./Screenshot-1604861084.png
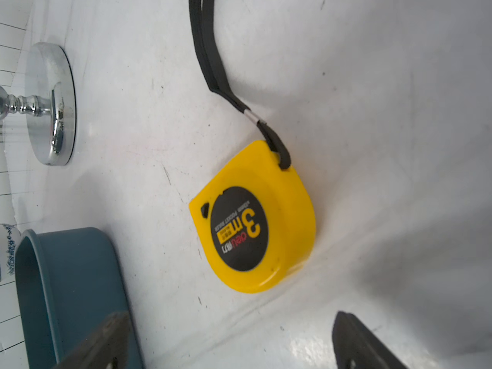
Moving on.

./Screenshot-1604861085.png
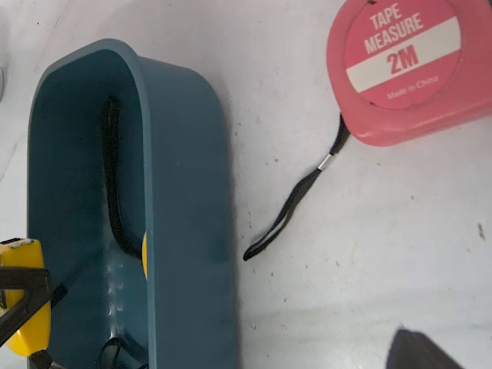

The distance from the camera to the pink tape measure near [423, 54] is 15.2 cm.
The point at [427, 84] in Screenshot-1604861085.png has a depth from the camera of 15.2 cm.
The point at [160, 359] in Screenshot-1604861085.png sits 19.1 cm from the camera.
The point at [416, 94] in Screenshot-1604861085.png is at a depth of 15.5 cm.
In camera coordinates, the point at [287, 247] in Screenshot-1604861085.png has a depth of 22.3 cm.
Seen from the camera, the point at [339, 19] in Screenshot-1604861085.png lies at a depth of 17.1 cm.
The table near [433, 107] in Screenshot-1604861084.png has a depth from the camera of 9.0 cm.
